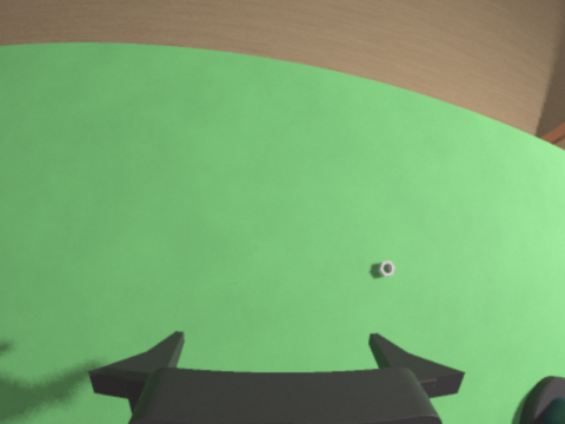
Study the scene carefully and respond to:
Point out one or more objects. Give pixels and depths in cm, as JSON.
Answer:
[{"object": "nut", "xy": [390, 269], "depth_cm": 29.5}]

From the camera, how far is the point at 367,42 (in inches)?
58.33

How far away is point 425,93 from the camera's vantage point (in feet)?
4.751

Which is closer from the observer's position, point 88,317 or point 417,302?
point 88,317

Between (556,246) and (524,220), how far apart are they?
68mm

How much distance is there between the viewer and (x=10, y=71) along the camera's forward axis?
296 mm

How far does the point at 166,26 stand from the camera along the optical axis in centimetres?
135.1

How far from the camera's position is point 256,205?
0.295 metres

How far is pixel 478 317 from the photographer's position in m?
0.298

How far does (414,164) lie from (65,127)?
35.4cm

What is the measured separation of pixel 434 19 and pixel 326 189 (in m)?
1.909

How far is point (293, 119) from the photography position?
32.4 cm

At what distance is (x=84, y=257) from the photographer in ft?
0.853

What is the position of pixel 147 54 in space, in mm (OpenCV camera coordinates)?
(-142, -170, 323)

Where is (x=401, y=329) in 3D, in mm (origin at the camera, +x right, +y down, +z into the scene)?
(108, 104, 284)

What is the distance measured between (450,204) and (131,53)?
37.2 cm
